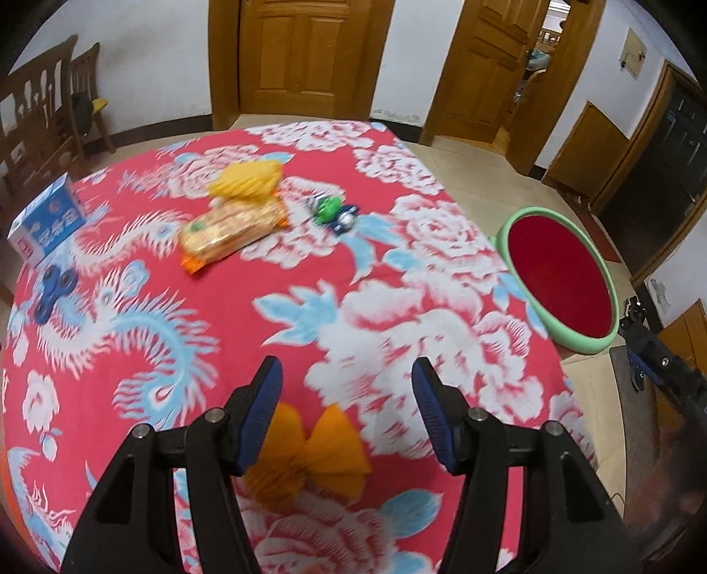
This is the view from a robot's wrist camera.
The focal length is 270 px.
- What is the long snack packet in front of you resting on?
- The floral tablecloth
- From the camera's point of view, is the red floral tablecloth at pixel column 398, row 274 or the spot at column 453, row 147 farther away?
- The spot at column 453, row 147.
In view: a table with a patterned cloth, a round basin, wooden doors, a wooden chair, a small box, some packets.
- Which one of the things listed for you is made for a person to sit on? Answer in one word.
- Chair
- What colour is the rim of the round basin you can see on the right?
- Light green
